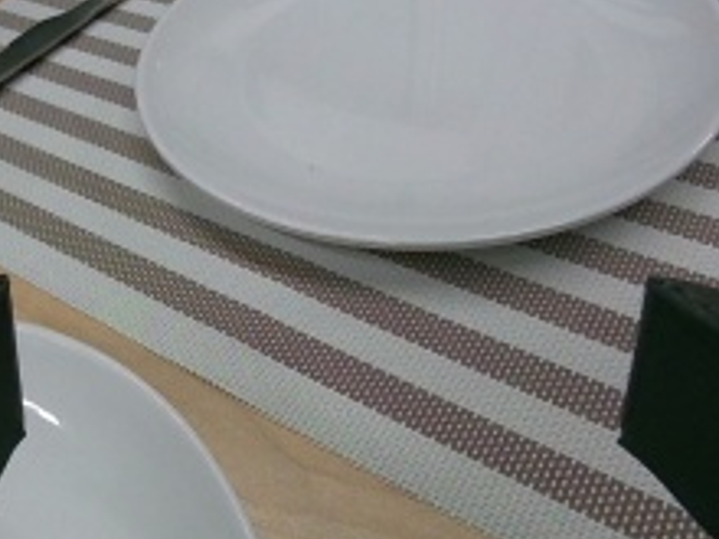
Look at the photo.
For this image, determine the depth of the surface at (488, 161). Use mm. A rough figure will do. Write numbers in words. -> two hundred twenty-nine millimetres
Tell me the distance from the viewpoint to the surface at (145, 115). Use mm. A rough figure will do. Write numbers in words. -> two hundred thirty-two millimetres
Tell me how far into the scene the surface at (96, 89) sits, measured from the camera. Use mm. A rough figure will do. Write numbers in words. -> two hundred seventy-five millimetres
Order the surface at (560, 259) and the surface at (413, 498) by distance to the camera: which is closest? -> the surface at (413, 498)
